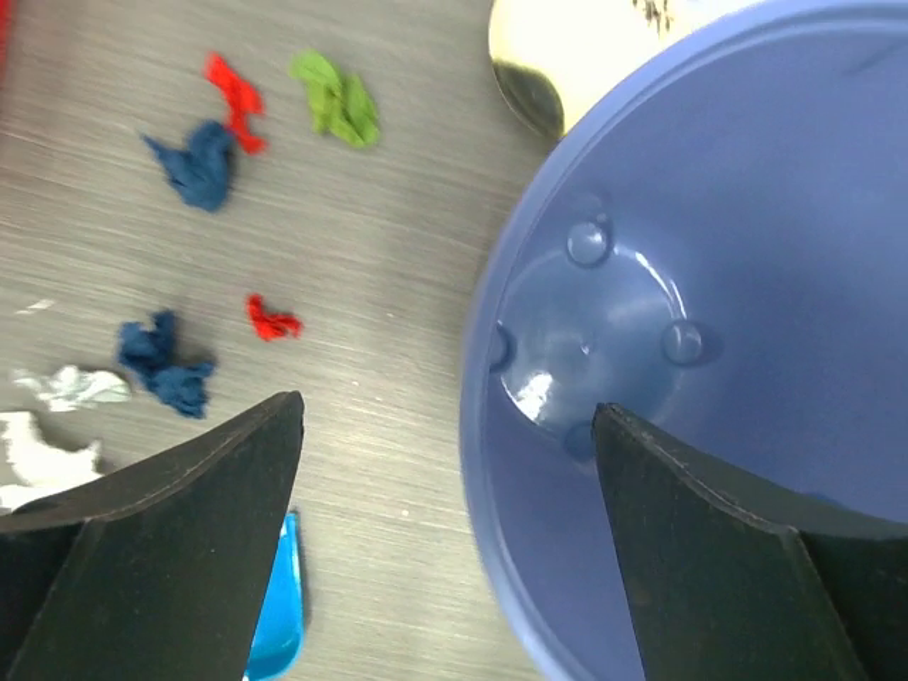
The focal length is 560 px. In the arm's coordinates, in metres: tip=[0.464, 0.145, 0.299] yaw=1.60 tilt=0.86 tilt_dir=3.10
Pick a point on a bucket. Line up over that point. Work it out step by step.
Bucket: at (710, 355)
Going straight down, the gripper lands at: (424, 356)
Error right in the image ~ 0.224 m
Error up in the image ~ 0.001 m
Image right, in the arm's axes = (cos(yaw), sin(yaw)) = (cos(1.60), sin(1.60)) = (-0.029, 1.000)
Image up, in the arm's axes = (-sin(yaw), cos(yaw)) = (-1.000, -0.029)
Move = error right * image right + error up * image up = 0.224 * (-0.029, 1.000) + 0.001 * (-1.000, -0.029) = (-0.007, 0.224) m
New position = tip + move = (0.464, 0.145) + (-0.007, 0.224) = (0.457, 0.369) m
Distance to move = sqrt((-0.007)**2 + 0.224**2) = 0.224 m
Lined up before moving (within 0.02 m)? 0.224 >= 0.02, so no
